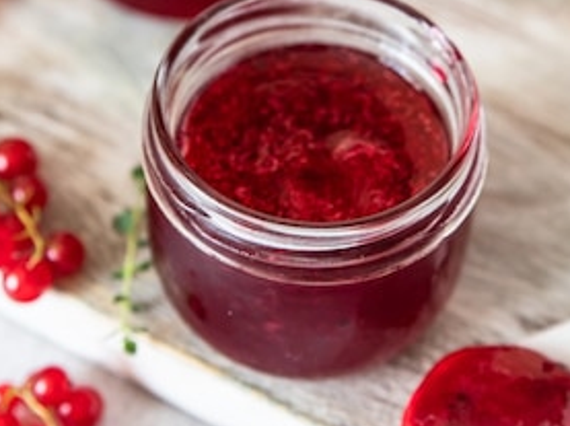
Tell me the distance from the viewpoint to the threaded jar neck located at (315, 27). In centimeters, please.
roughly 60.8 centimeters

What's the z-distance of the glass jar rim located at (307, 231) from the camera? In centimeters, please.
roughly 55.5 centimeters

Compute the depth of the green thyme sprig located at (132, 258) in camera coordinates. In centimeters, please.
roughly 61.4 centimeters

